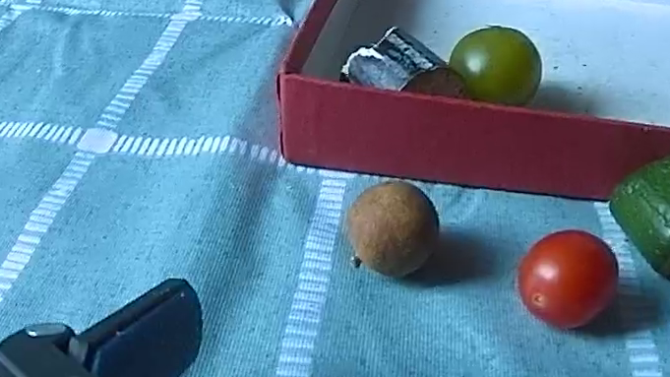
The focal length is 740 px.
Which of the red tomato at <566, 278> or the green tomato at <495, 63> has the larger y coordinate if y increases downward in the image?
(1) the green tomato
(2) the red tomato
2
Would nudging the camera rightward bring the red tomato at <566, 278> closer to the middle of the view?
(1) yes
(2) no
1
